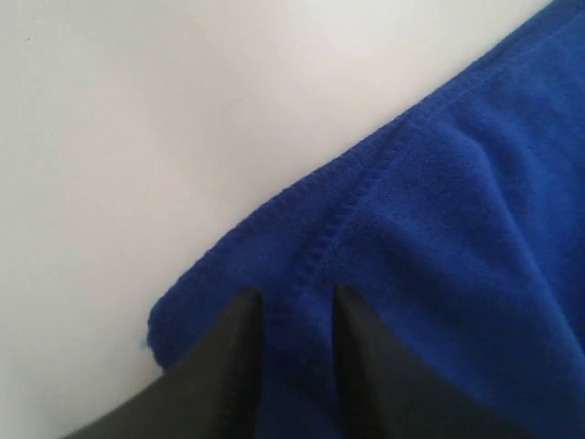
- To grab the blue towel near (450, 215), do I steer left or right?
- right
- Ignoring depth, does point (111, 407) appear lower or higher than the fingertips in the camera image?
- lower
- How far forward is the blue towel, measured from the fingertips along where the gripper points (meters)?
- about 0.040 meters
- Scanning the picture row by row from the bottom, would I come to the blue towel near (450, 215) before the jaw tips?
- no
